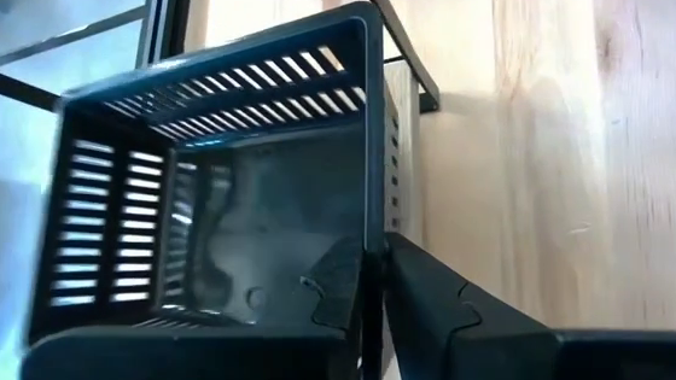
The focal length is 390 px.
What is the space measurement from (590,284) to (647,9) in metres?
0.125

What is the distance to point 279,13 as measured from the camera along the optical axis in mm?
272

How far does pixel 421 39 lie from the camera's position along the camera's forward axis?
219 millimetres

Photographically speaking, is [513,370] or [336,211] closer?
[513,370]

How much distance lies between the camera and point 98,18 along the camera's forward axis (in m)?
1.803

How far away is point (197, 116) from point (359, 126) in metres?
0.075

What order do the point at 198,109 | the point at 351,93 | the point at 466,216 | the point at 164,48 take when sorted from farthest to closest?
the point at 164,48 → the point at 466,216 → the point at 198,109 → the point at 351,93

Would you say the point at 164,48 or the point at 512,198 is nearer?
the point at 512,198

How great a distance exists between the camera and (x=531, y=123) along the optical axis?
0.608 ft

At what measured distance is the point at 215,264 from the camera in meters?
0.190

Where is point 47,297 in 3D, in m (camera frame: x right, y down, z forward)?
(-0.118, 0.044, 0.159)

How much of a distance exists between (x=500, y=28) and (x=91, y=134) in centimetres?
20.7

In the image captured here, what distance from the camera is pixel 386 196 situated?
10.7cm

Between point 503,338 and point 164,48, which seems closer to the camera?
point 503,338

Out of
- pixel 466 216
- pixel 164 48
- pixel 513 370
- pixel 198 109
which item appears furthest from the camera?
pixel 164 48

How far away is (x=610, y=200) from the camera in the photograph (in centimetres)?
16.6

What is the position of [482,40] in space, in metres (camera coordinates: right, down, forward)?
(0.076, -0.079, 0.203)

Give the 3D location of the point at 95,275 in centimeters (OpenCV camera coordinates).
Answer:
(-10.9, 3.9, 17.7)

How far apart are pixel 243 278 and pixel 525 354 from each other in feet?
0.515

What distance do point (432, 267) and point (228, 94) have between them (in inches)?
4.55

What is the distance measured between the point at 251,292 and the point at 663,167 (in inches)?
7.27

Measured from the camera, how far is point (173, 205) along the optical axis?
0.206 meters

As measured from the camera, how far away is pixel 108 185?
0.606 feet
